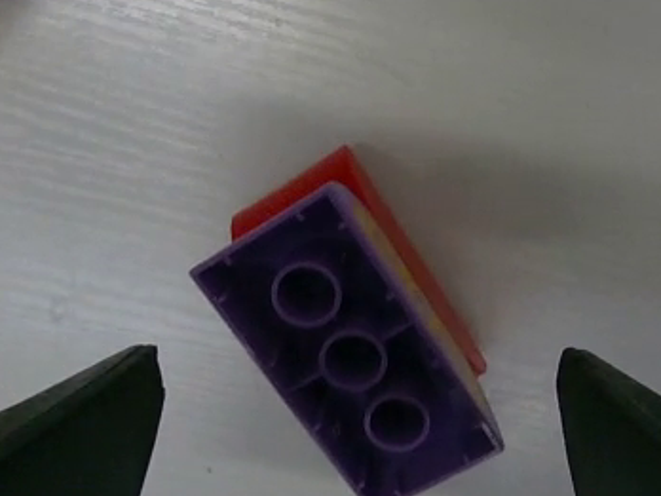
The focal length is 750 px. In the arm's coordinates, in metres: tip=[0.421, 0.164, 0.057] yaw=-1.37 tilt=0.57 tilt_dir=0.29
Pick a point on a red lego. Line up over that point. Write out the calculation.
Red lego: at (340, 166)
Going straight down, the gripper lands at: (355, 366)
Offset right in the picture ≈ -0.006 m
Offset up in the picture ≈ 0.035 m
Picture right, in the arm's axes = (cos(yaw), sin(yaw)) = (cos(-1.37), sin(-1.37)) = (0.199, -0.980)
Picture up, in the arm's axes = (-sin(yaw), cos(yaw)) = (0.980, 0.199)
Move = offset right · picture right + offset up · picture up = -0.006 · (0.199, -0.980) + 0.035 · (0.980, 0.199) = (0.033, 0.013) m
Target = tip + move = (0.421, 0.164) + (0.033, 0.013) = (0.454, 0.177) m
Length of the move = √(0.033² + 0.013²) = 0.035 m
Lined up before the move (within 0.02 m)? 0.035 ≥ 0.02, so no
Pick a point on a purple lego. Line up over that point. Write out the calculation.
Purple lego: at (316, 293)
Going straight down, the gripper lands at: (355, 366)
Offset right in the picture ≈ -0.007 m
Offset up in the picture ≈ 0.017 m
Picture right, in the arm's axes = (cos(yaw), sin(yaw)) = (cos(-1.37), sin(-1.37)) = (0.199, -0.980)
Picture up, in the arm's axes = (-sin(yaw), cos(yaw)) = (0.980, 0.199)
Move = offset right · picture right + offset up · picture up = -0.007 · (0.199, -0.980) + 0.017 · (0.980, 0.199) = (0.015, 0.010) m
Target = tip + move = (0.421, 0.164) + (0.015, 0.010) = (0.436, 0.174) m
Length of the move = √(0.015² + 0.010²) = 0.018 m
Lined up before the move (within 0.02 m)? 0.018 < 0.02, so yes
